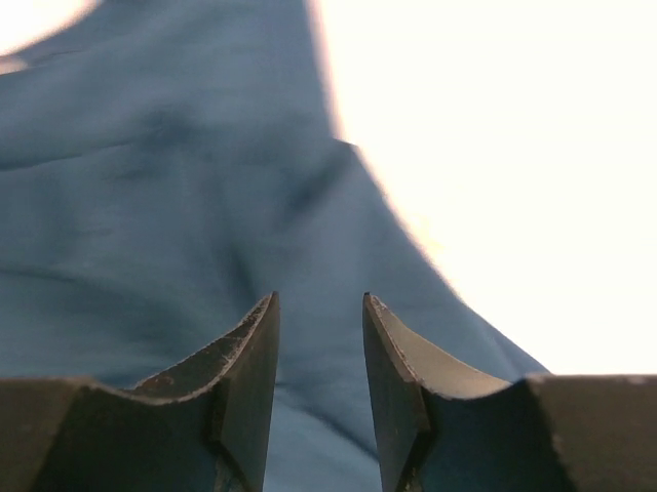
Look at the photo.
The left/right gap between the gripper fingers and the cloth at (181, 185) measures 6.9 centimetres to the left.
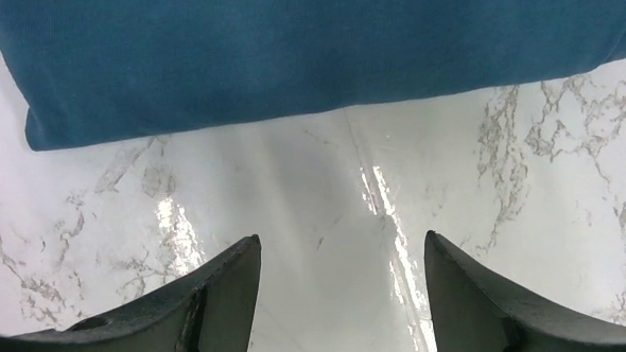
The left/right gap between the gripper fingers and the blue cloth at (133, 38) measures 6.5 centimetres to the left.
